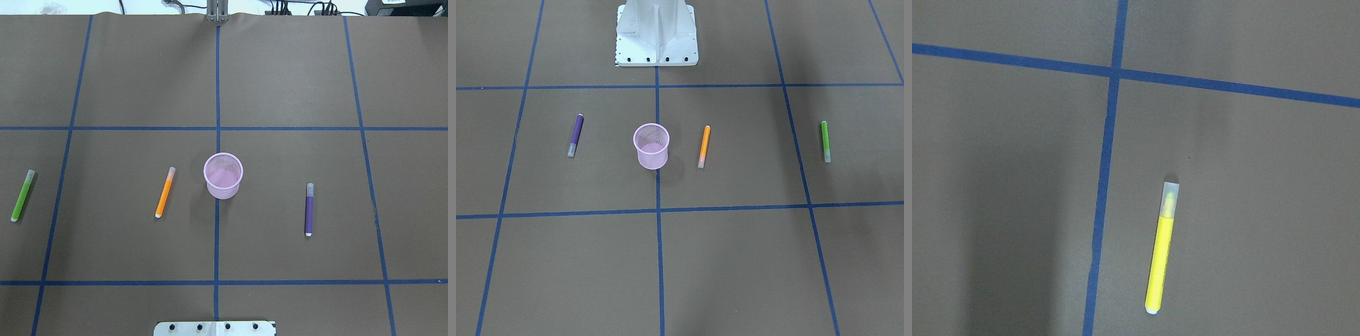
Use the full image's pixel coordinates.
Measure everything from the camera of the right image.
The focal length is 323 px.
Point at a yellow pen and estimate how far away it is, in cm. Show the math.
Position in the image: (1162, 260)
Edge pixels: (1151, 313), (1172, 183)
Apparent size = sqrt((1172 - 1151)^2 + (313 - 183)^2) = 132 px
Actual size ≈ 13.8 cm
Distance = focal length * actual size / apparent size = 323 * 13.8 / 132 = 33.8 cm
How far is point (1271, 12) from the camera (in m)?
0.339
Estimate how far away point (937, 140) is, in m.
0.317
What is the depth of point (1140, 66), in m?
0.330
